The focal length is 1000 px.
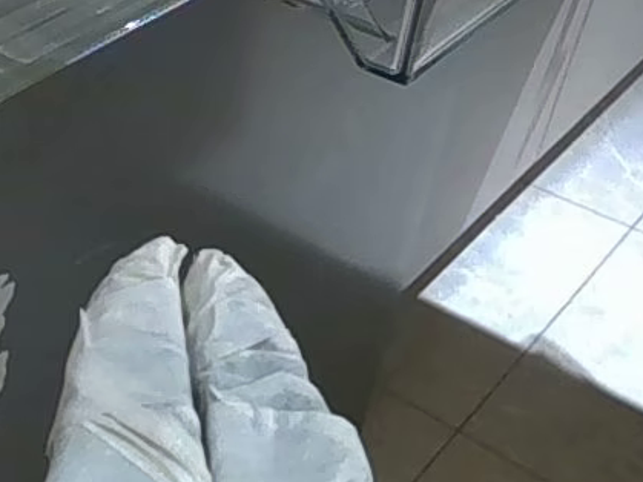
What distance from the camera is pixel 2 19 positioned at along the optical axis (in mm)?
544

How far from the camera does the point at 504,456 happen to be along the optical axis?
1432mm

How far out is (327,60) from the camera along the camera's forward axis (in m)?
0.785

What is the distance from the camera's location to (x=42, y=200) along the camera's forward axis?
55.7 centimetres

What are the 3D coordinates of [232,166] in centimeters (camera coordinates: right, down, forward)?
(-6.6, -5.3, 73.1)

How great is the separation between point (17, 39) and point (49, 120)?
0.155ft

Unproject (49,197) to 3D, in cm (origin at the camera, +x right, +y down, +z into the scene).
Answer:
(-15.6, -2.6, 56.4)

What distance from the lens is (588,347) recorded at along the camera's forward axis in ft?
5.350

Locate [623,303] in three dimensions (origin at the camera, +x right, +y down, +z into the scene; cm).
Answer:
(46.5, 10.4, 172.5)

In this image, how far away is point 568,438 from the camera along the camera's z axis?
148.5 centimetres

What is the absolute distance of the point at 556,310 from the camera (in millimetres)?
1690

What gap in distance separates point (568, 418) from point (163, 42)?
3.531 feet

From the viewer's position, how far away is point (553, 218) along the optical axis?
1884mm

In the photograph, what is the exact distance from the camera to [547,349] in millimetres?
1618
